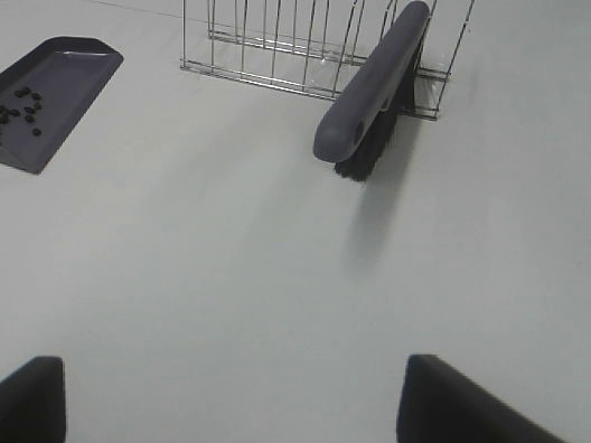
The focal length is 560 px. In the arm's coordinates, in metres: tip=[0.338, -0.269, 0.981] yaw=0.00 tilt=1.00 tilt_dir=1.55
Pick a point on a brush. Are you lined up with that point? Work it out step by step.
Brush: pixel (356, 129)
Spot straight below the gripper: below the image
Gap right in the image: about 0.094 m
Gap up in the image: about 0.248 m
Image right, in the arm's axes = (cos(yaw), sin(yaw)) = (cos(0.00), sin(0.00)) = (1.000, 0.000)
Image up, in the arm's axes = (-sin(yaw), cos(yaw)) = (0.000, 1.000)
Move = gap right * image right + gap up * image up = 0.094 * (1.000, 0.000) + 0.248 * (0.000, 1.000) = (0.094, 0.248) m
Target = tip + move = (0.338, -0.269) + (0.094, 0.248) = (0.432, -0.021) m
Distance to move = sqrt(0.094^2 + 0.248^2) = 0.265 m
Lined up (within 0.02 m)? 0.265 >= 0.02, so no
